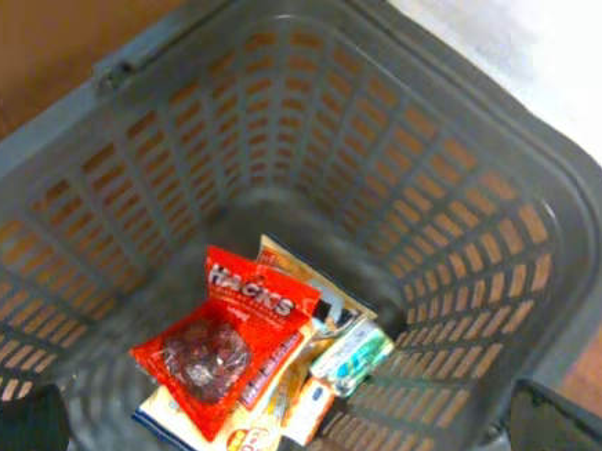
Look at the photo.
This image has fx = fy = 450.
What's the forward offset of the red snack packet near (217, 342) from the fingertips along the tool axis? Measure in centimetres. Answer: Around 26.0 centimetres
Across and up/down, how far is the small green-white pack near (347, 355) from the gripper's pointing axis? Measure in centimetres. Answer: Right by 5.2 centimetres / down by 19.8 centimetres
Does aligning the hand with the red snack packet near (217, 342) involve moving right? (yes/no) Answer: No
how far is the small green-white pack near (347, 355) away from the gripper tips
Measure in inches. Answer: Around 12.9 inches
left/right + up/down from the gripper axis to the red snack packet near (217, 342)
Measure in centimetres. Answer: Left by 6.7 centimetres / down by 18.6 centimetres
